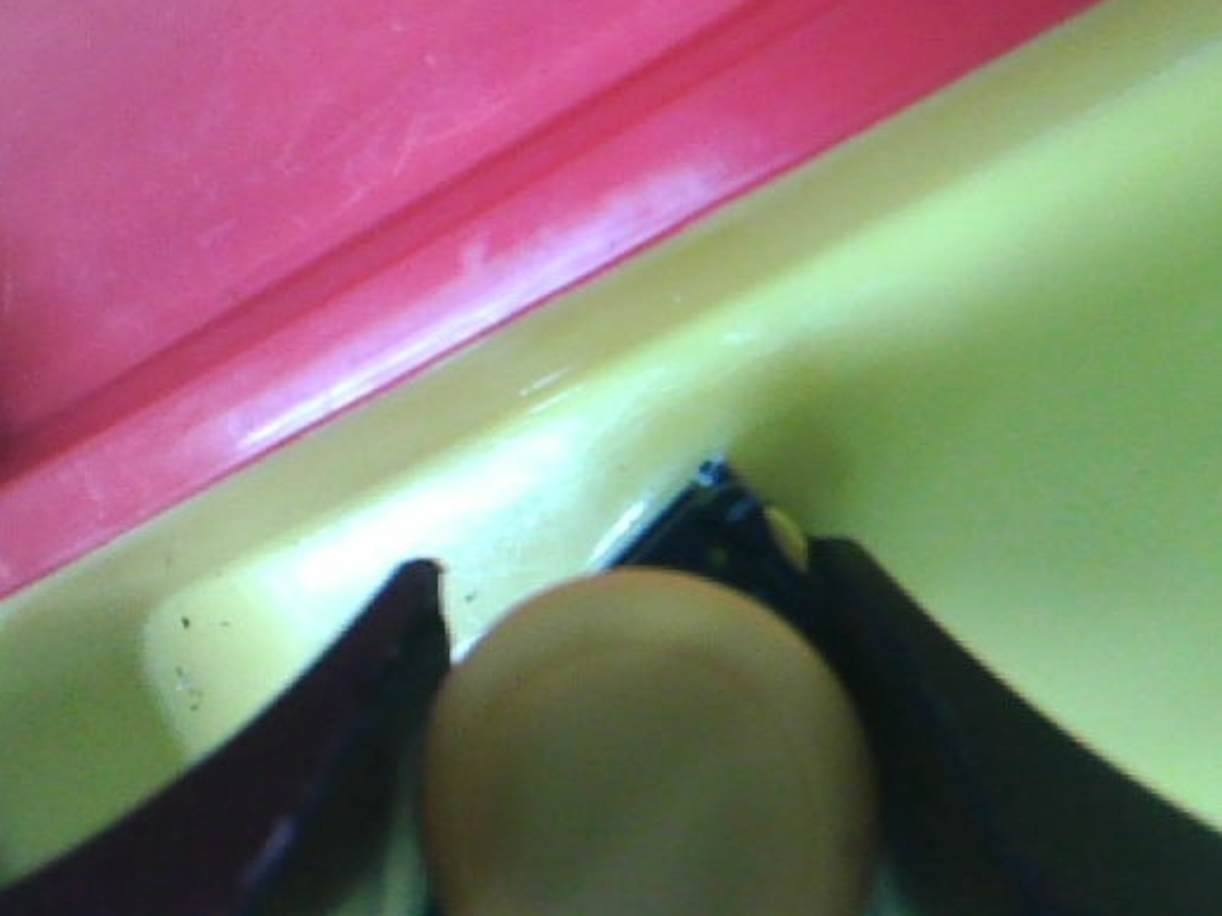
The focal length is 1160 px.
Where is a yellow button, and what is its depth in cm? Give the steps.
Location: (648, 749)
Endpoints: (427, 742), (865, 742)
Apparent size = 865 - 427 = 438 px
Physical size ≈ 3.5 cm
Depth = focal length * physical size / apparent size = 1160 * 3.5 / 438 = 9.3 cm
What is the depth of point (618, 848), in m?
0.087
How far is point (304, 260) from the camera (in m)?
0.184
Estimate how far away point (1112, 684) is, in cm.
16.6
